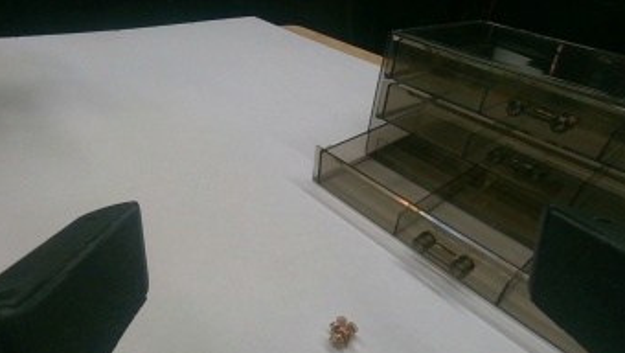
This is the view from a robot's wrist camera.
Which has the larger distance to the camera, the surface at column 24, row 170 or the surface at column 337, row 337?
The surface at column 24, row 170.
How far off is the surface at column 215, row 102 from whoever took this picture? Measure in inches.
16.2 in.
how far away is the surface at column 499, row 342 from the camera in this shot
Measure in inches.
8.0 in.
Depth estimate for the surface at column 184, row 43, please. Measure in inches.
22.5 in.
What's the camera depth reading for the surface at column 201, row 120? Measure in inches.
14.7 in.
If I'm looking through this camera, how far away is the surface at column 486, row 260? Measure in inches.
8.4 in.
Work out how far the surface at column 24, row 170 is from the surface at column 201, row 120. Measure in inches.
5.9 in.
